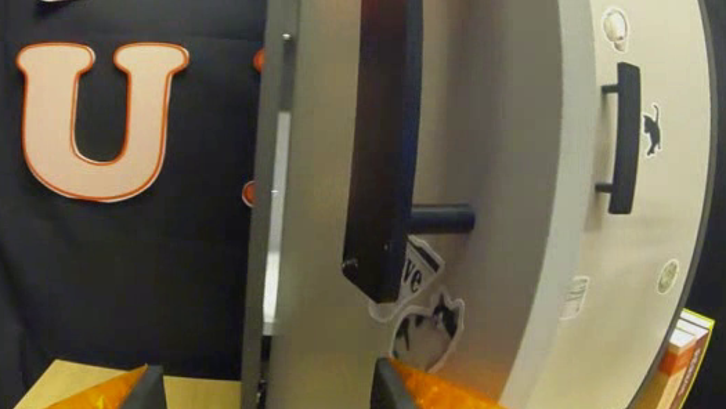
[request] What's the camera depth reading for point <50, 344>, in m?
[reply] Looks like 0.696 meters.
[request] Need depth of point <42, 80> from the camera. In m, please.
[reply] 0.565 meters or so.
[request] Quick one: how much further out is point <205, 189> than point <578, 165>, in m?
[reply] About 0.579 meters.
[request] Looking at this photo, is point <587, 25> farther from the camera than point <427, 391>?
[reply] no
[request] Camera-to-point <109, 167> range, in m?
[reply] That's 0.640 meters.
